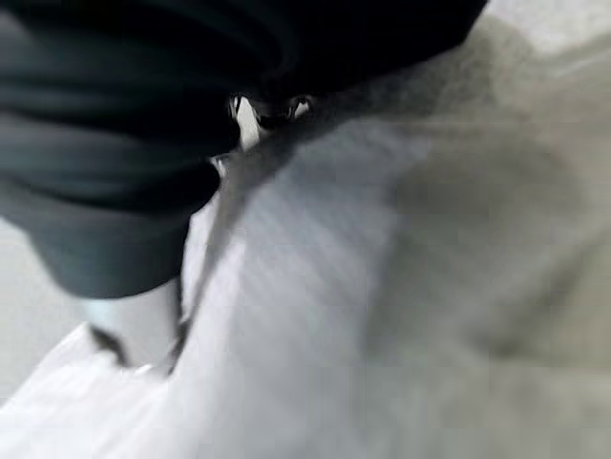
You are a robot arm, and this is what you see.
pixel (386, 338) camera distance: 10.5 centimeters.
closest to lens, pixel (525, 404) or pixel (131, 68): Pixel (131, 68).
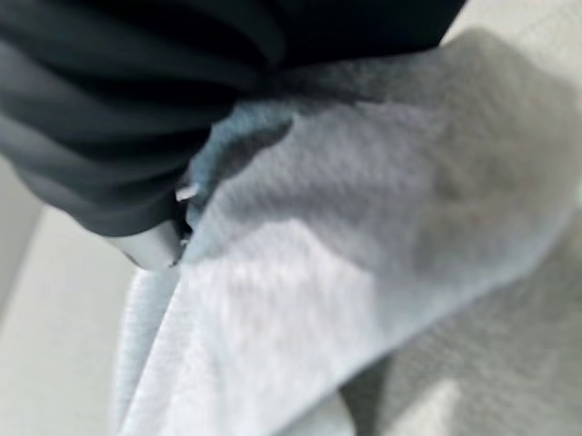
pixel (478, 203) camera distance: 9.6 centimeters.
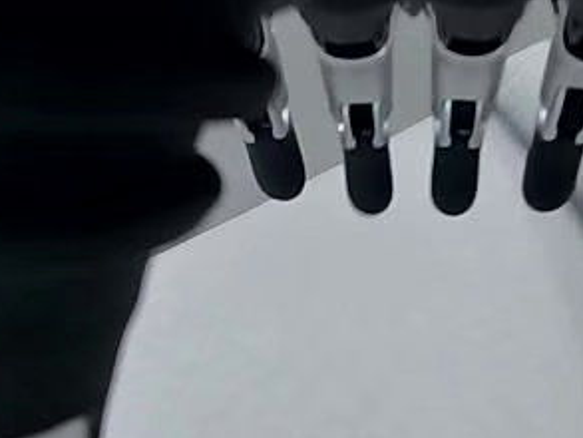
pixel (574, 253) camera distance: 47.0 centimeters.
